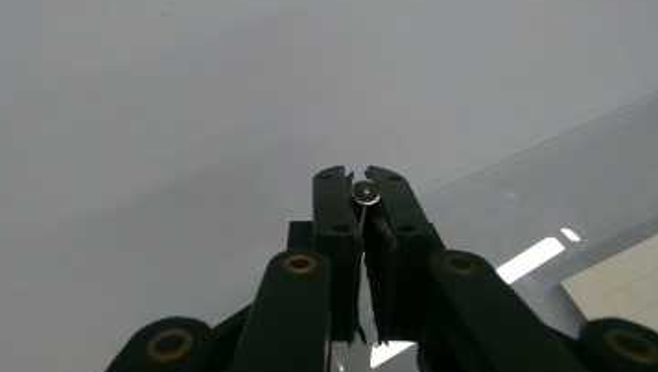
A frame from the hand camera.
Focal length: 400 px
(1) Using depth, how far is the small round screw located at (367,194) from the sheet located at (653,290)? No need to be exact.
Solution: 129 mm
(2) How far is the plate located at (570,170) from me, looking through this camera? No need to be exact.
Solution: 168 mm
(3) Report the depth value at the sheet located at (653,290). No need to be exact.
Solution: 151 mm
